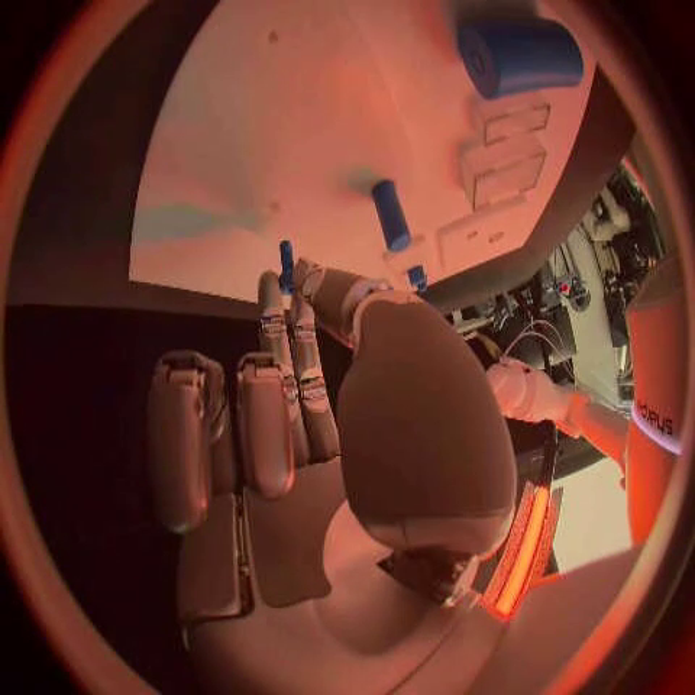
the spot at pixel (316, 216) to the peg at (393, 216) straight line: 6.3 cm
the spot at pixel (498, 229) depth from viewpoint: 18.3 cm
